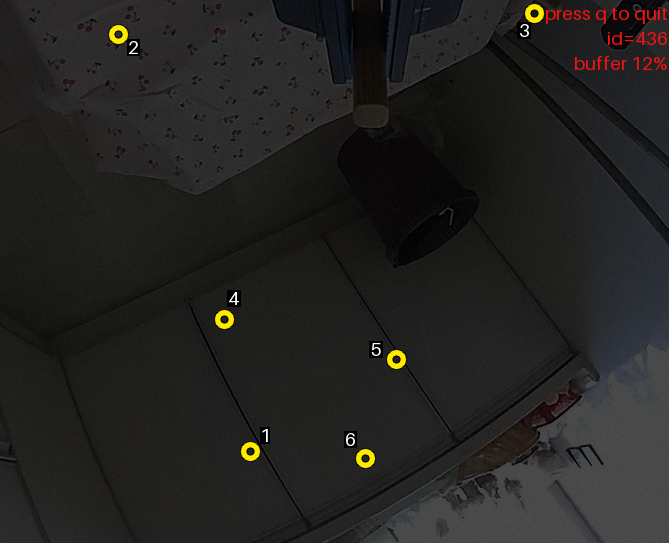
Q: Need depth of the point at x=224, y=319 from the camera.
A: around 1222 mm
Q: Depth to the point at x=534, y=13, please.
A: around 742 mm
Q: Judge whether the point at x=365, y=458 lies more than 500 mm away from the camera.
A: yep
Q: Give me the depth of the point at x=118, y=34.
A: around 358 mm
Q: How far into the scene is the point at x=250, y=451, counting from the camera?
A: around 1088 mm
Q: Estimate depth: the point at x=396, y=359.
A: around 1181 mm
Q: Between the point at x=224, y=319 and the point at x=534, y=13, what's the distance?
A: around 990 mm
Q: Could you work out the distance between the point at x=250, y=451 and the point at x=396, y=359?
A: around 413 mm
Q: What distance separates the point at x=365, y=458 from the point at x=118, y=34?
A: around 998 mm
